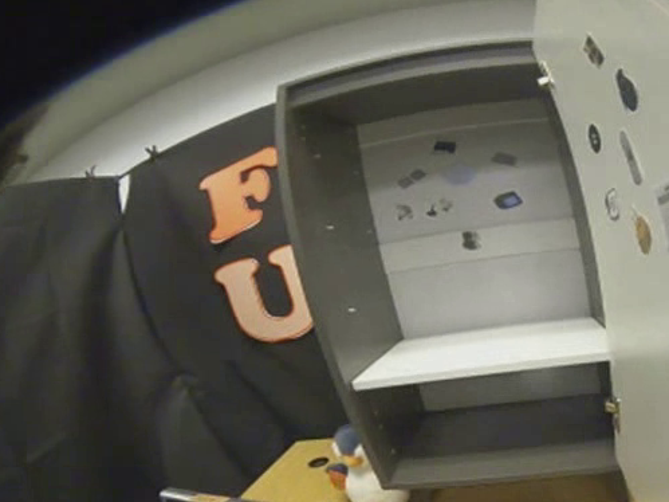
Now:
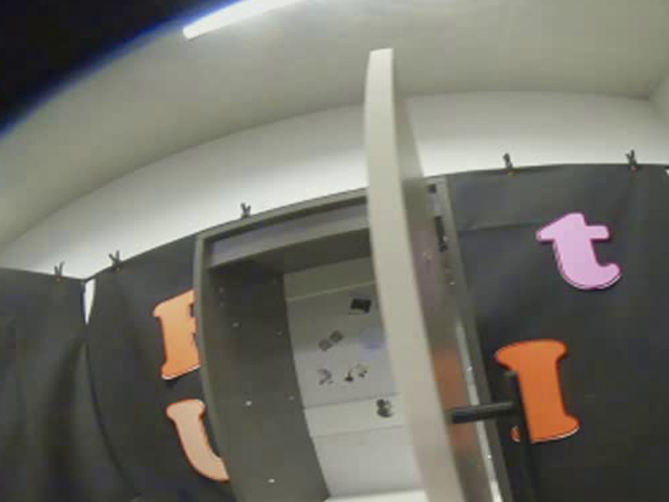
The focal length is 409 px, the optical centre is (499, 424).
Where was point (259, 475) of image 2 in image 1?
[340, 305]
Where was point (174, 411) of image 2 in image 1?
[224, 274]
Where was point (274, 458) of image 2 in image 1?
[357, 285]
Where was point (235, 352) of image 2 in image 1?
[319, 182]
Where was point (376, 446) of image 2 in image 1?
[458, 280]
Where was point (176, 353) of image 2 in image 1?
[226, 218]
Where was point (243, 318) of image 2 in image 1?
[325, 152]
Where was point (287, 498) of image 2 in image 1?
[363, 339]
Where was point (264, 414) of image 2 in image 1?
[344, 245]
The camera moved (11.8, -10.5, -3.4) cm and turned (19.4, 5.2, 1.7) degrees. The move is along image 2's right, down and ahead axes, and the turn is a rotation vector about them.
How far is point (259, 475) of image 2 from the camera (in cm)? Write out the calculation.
In image 1: (340, 305)
Lens distortion: too large to triangulate
Depth ≈ 62.3 cm
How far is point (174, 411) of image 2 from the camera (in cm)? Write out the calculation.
In image 1: (224, 274)
Lens distortion: too large to triangulate
Depth ≈ 91.8 cm
